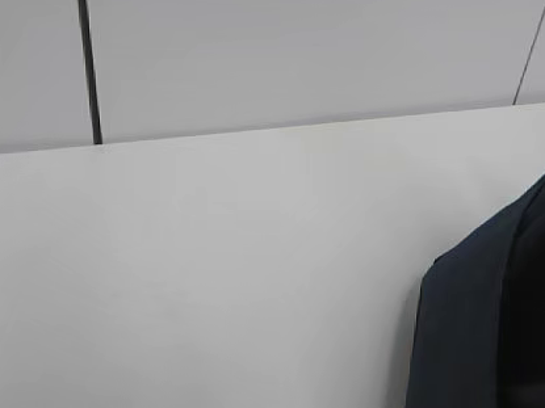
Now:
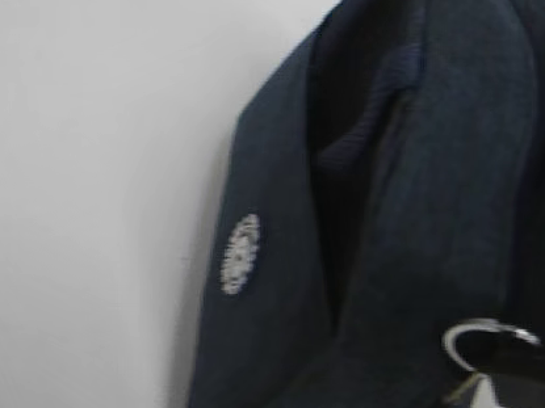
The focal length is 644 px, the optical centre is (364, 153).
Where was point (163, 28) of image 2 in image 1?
[354, 174]
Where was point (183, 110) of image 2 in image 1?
[370, 253]
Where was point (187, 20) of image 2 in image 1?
[375, 167]
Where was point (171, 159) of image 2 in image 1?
[359, 300]
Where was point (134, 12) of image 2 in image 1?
[330, 159]
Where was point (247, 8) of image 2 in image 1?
[429, 157]
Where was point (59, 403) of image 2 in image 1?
out of view
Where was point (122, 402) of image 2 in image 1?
out of view
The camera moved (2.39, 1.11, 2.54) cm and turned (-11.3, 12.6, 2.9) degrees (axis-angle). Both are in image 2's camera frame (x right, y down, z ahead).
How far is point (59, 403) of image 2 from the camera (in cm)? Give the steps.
Match in image 1: out of view, so can't triangulate
Depth by eye ≈ 29.1 cm
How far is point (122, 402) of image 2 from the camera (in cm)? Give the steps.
Match in image 1: out of view, so can't triangulate
Depth by eye ≈ 29.6 cm
